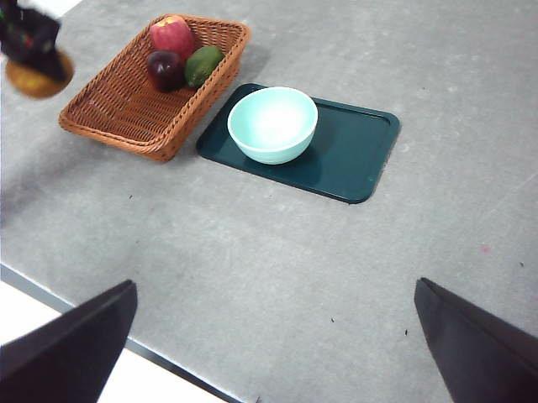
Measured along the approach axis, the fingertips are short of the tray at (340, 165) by 39.0 cm.
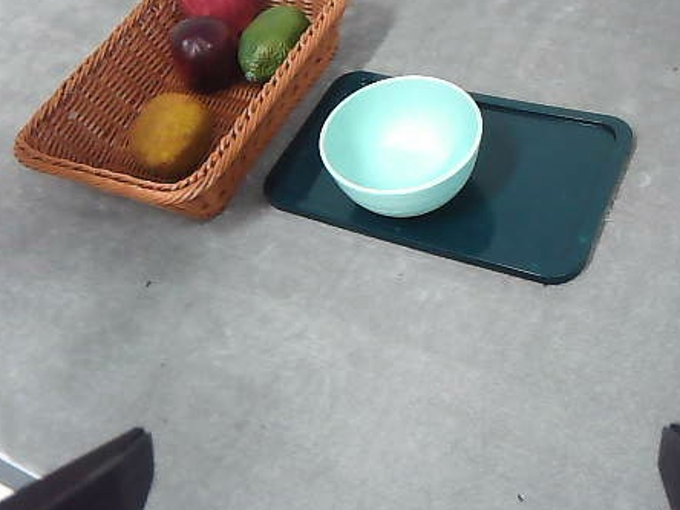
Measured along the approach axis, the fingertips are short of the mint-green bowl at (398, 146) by 44.9 cm.
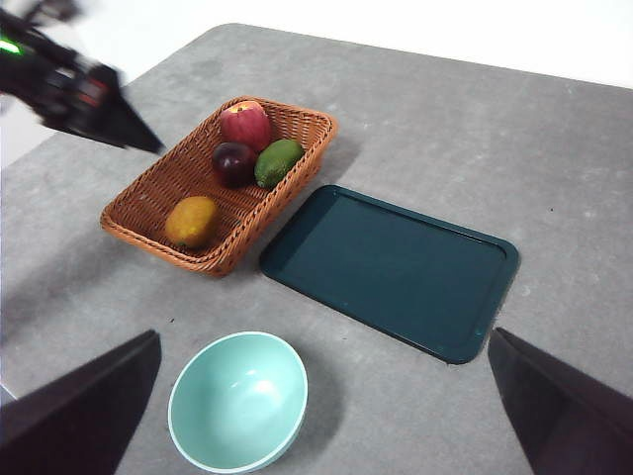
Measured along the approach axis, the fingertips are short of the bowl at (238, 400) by 23.6 cm.
